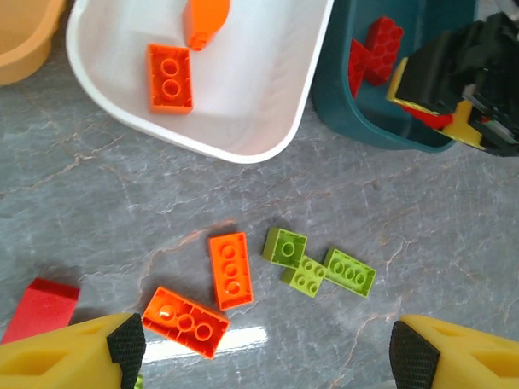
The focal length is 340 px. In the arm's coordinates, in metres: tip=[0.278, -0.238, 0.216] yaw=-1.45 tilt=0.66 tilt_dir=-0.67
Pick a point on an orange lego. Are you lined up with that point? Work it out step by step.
Orange lego: at (170, 77)
Where the gripper would land if lowered straight down: (148, 249)
Error right in the image ~ 0.013 m
Error up in the image ~ 0.134 m
Image right, in the arm's axes = (cos(yaw), sin(yaw)) = (cos(-1.45), sin(-1.45)) = (0.121, -0.993)
Image up, in the arm's axes = (-sin(yaw), cos(yaw)) = (0.993, 0.121)
Move = error right * image right + error up * image up = 0.013 * (0.121, -0.993) + 0.134 * (0.993, 0.121) = (0.135, 0.003) m
New position = tip + move = (0.278, -0.238) + (0.135, 0.003) = (0.413, -0.235) m
Length of the move = sqrt(0.135**2 + 0.003**2) = 0.135 m
Lined up (within 0.02 m)? 0.135 >= 0.02, so no
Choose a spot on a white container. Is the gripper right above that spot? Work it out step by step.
White container: at (276, 141)
Where the gripper would land if lowered straight down: (148, 249)
Error right in the image ~ 0.086 m
Error up in the image ~ 0.084 m
Image right, in the arm's axes = (cos(yaw), sin(yaw)) = (cos(-1.45), sin(-1.45)) = (0.121, -0.993)
Image up, in the arm's axes = (-sin(yaw), cos(yaw)) = (0.993, 0.121)
Move = error right * image right + error up * image up = 0.086 * (0.121, -0.993) + 0.084 * (0.993, 0.121) = (0.094, -0.075) m
New position = tip + move = (0.278, -0.238) + (0.094, -0.075) = (0.372, -0.313) m
Length of the move = sqrt(0.094**2 + (-0.075)**2) = 0.120 m
Lined up (within 0.02 m)? 0.120 >= 0.02, so no
